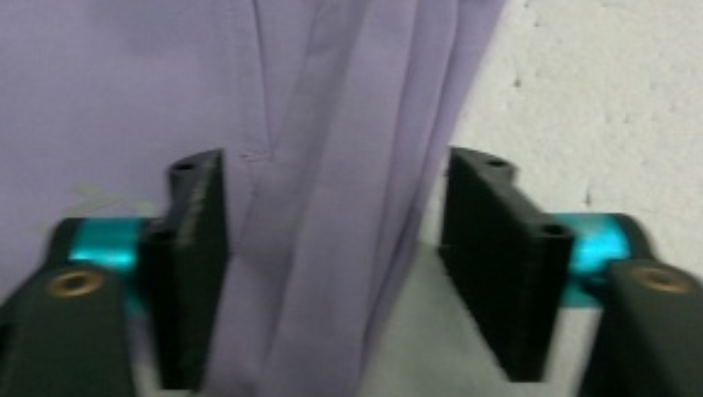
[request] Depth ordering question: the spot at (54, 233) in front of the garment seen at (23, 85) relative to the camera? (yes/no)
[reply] Yes.
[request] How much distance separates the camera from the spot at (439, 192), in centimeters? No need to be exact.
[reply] 11
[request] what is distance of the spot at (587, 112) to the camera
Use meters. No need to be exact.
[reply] 0.13
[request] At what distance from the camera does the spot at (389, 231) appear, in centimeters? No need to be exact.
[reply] 11
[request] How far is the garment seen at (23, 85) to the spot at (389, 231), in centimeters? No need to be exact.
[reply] 10
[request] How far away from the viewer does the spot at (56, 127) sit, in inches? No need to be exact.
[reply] 5
